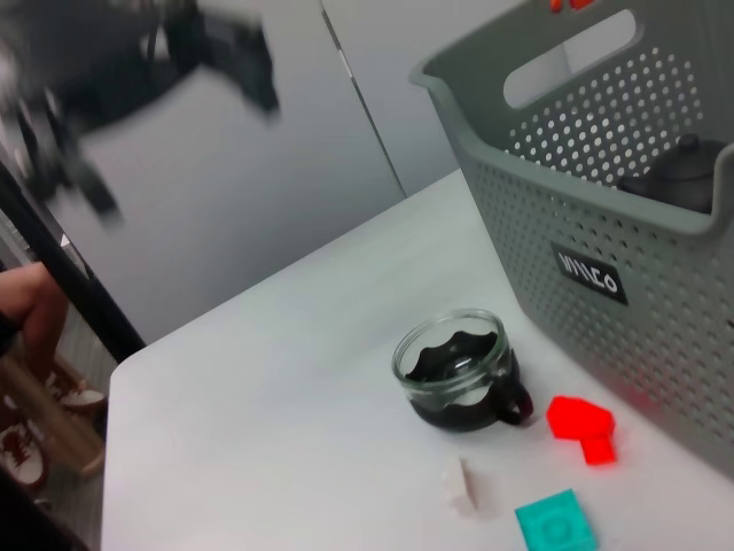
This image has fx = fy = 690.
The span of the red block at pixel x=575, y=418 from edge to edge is one inch.
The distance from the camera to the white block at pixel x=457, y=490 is sixteen inches.
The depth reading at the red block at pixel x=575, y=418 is fifteen inches.
